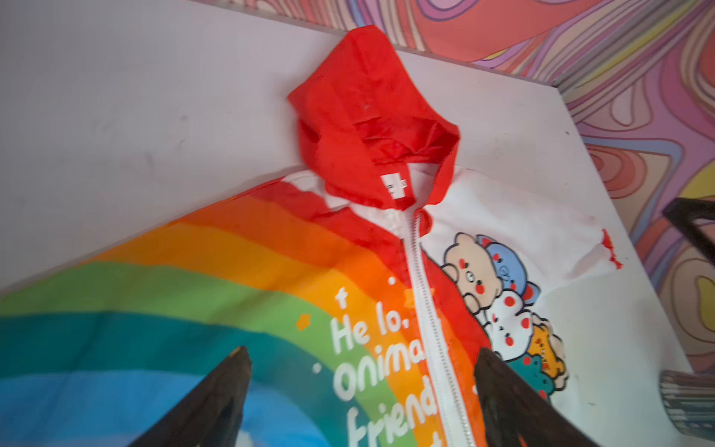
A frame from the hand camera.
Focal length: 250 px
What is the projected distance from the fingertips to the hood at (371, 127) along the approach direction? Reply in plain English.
Something like 284 mm.
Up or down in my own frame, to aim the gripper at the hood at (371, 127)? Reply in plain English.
It's up in the gripper's frame.
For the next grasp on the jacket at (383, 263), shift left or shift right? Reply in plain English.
My answer: right.
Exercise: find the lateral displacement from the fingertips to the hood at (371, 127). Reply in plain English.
Looks like 18 mm right.
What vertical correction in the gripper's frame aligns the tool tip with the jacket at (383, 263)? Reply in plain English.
Move the gripper 80 mm down.
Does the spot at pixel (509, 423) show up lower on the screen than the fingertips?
Yes.
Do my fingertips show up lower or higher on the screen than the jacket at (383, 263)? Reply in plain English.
In the image, the fingertips appear lower than the jacket at (383, 263).
